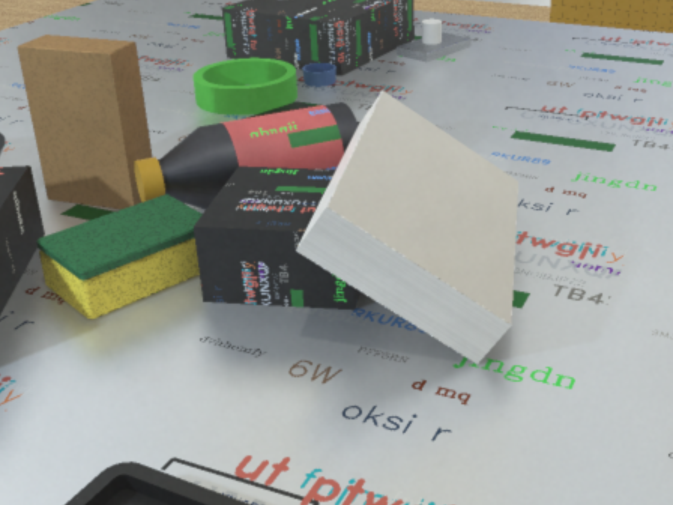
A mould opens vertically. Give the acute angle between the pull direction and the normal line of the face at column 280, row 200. 0°
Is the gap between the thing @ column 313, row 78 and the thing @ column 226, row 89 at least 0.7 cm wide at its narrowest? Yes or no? yes
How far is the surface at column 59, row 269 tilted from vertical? 2°
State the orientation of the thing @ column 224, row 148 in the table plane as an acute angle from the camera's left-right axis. 22°
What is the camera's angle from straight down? 61°
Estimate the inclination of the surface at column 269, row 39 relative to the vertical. 0°
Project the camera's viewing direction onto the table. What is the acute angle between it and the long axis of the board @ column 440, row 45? 47°
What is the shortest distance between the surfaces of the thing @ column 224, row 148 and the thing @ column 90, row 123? 0.8 cm
